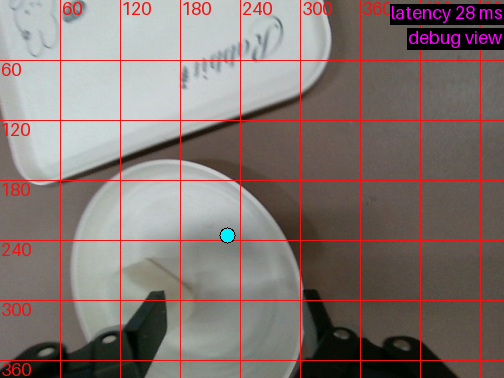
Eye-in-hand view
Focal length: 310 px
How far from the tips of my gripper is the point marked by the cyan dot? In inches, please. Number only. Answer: 2.3
